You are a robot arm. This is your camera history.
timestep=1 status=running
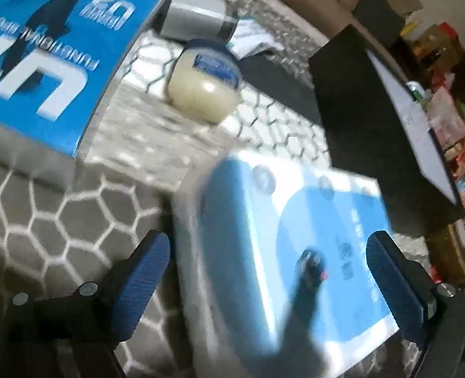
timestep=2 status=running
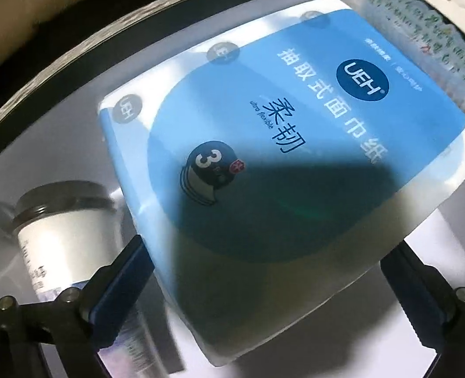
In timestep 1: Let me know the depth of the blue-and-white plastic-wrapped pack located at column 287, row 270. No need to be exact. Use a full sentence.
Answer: The blue-and-white plastic-wrapped pack located at column 287, row 270 sits 0.13 metres from the camera.
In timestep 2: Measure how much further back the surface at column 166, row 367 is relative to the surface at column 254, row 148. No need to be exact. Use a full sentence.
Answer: Measured from the camera, the surface at column 166, row 367 sits behind the surface at column 254, row 148 by 0.06 metres.
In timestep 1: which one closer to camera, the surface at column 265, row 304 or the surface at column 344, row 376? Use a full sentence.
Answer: Out of the surface at column 265, row 304 and the surface at column 344, row 376, closest to the camera is the surface at column 265, row 304.
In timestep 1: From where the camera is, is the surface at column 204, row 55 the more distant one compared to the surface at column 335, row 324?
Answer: Yep
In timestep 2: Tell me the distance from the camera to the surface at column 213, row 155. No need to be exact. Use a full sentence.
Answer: The distance from the camera to the surface at column 213, row 155 is 0.12 metres.
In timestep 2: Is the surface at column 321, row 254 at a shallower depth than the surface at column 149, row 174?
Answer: Yep
